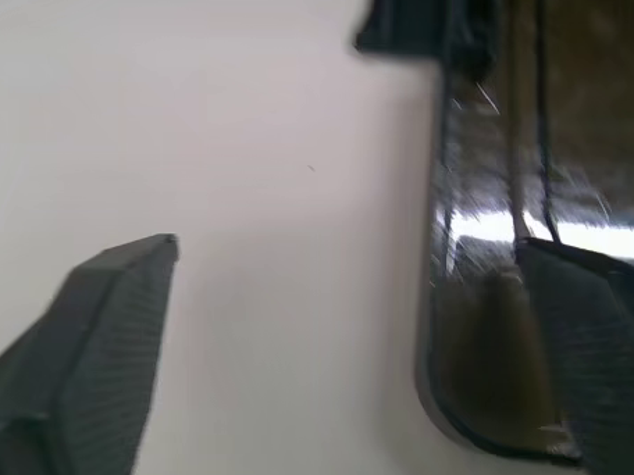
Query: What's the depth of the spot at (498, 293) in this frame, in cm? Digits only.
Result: 10.9
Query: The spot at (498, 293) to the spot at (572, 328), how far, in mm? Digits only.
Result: 26
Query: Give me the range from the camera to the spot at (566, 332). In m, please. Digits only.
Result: 0.084
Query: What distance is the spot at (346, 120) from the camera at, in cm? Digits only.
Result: 14.0
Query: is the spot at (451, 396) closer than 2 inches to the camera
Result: Nope
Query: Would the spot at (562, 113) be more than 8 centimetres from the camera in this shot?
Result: Yep
